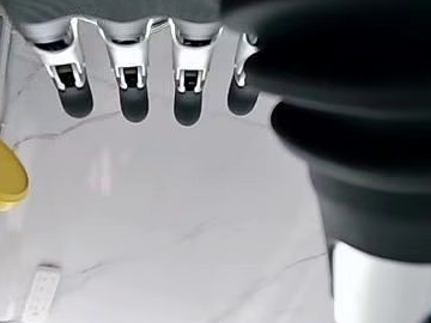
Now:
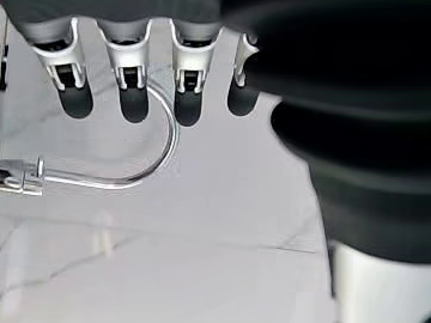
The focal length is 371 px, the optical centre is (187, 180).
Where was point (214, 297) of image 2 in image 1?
[215, 173]
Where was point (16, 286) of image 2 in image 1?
[32, 133]
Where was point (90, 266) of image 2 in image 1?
[102, 123]
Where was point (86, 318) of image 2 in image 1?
[95, 177]
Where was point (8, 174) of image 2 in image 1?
out of view
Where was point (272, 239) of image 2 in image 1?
hidden
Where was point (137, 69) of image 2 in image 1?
on the gripper
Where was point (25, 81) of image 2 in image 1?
out of view
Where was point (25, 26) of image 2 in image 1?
on the gripper
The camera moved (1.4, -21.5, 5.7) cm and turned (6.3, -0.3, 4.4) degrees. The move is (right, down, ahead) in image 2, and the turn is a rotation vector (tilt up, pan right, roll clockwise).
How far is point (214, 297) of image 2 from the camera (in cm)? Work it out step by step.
In image 1: (215, 173)
Lens distortion: small
With the camera's turn undone = (215, 173) rotated by (-6.3, 0.3, -4.4) degrees = (218, 212)
Disparity in y = 212 − 297 = -85 px
Pixels from centre = 212 − 180 = 32 px
Depth = (focal length × move down − pixels from centre × move ahead) ÷ disparity = (371 × (-21.5) − 32 × 5.7) ÷ (-85) = (-7976.5 − 182.4) ÷ (-85) = -8158.9 ÷ (-85) = 96.0 cm
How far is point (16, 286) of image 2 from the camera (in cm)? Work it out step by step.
In image 1: (32, 133)
Lens distortion: small
With the camera's turn undone = (32, 133) rotated by (-6.3, 0.3, -4.4) degrees = (34, 186)
Disparity in y = 186 − 286 = -100 px
Pixels from centre = 186 − 180 = 6 px
Depth = (focal length × move down − pixels from centre × move ahead) ÷ disparity = (371 × (-21.5) − 6 × 5.7) ÷ (-100) = (-7976.5 − 34.2) ÷ (-100) = -8010.7 ÷ (-100) = 80.1 cm
